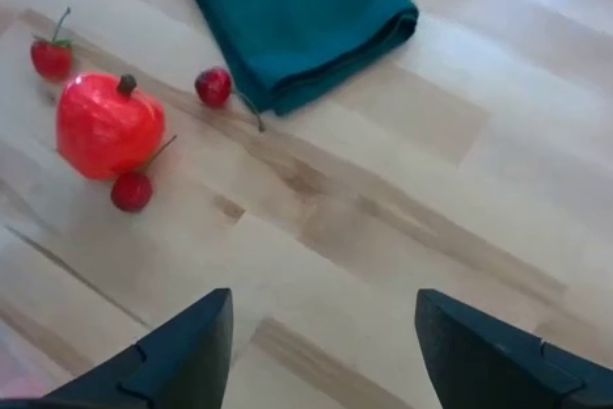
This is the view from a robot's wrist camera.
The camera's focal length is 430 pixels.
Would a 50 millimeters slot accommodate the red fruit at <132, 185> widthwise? yes
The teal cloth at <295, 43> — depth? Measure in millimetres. 268
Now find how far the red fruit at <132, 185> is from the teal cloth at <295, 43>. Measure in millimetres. 133
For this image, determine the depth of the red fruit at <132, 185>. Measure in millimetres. 249
